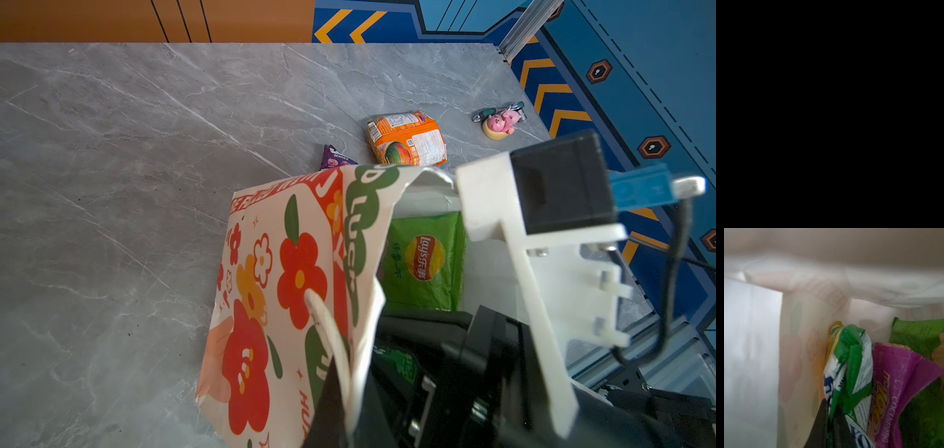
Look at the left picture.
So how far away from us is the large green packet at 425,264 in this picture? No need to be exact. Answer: 214 millimetres
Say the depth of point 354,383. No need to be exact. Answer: 74 millimetres
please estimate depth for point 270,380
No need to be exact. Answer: 152 millimetres
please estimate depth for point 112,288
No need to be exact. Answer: 311 millimetres
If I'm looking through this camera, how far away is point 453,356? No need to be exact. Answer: 97 millimetres
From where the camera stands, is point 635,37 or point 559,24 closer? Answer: Point 635,37
